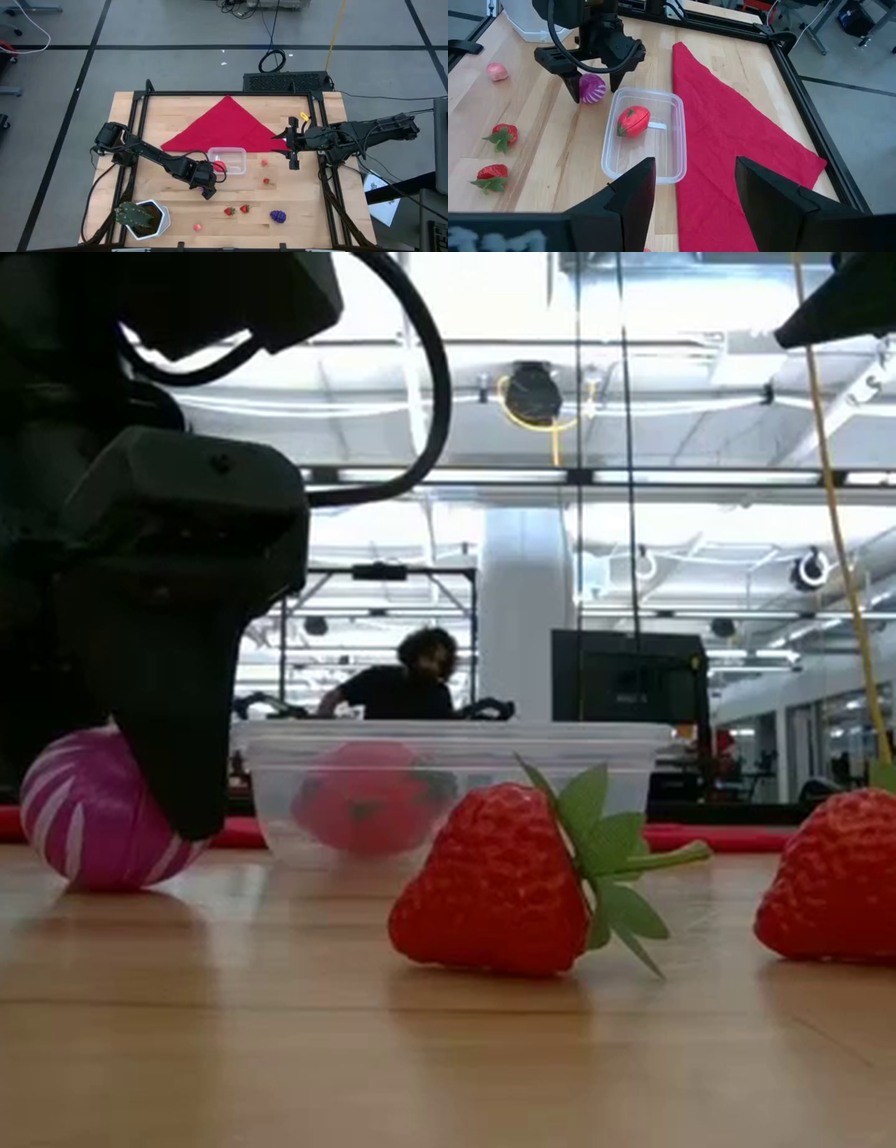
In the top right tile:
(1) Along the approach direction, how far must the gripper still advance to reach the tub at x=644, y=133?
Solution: That'd be 286 millimetres.
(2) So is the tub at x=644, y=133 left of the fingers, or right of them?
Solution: The answer is left.
